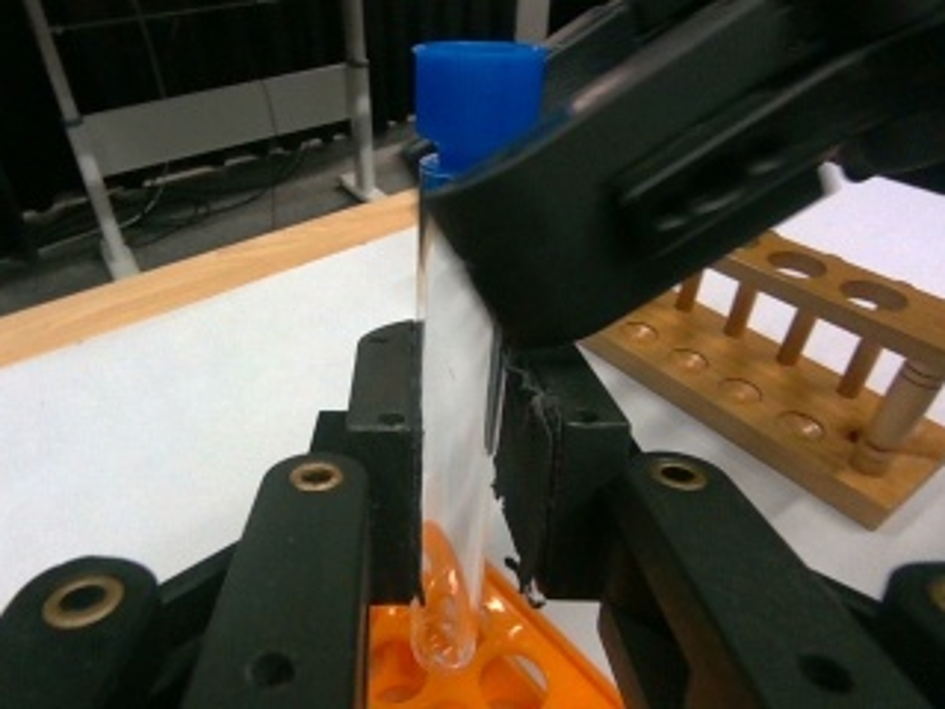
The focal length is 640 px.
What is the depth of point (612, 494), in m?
0.074
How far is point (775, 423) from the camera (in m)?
0.289
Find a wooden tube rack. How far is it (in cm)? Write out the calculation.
Pixel: (849, 438)
Opposite edges: (738, 445), (852, 266)
Apparent size = √((852 - 738)² + (445 - 266)²) = 212 px
Real size ≈ 9.0 cm
Depth = focal length × real size / apparent size = 640 × 9.0 / 212 = 27.2 cm
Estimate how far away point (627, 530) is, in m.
0.070
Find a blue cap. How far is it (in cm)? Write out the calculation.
Pixel: (479, 78)
Opposite edges: (417, 107), (538, 107)
Apparent size = 538 - 417 = 121 px
Real size ≈ 1.4 cm
Depth = focal length × real size / apparent size = 640 × 1.4 / 121 = 7.4 cm
